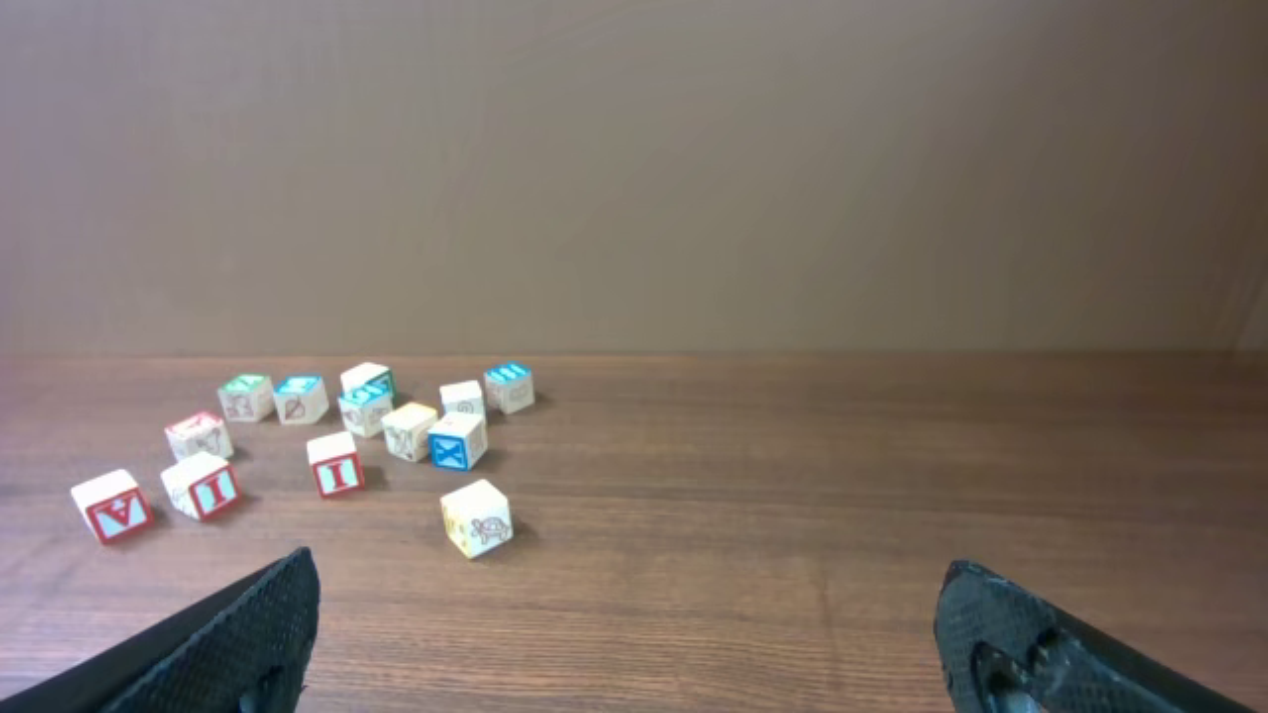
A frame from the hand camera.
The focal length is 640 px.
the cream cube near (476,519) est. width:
4 centimetres
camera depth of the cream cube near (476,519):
37 centimetres
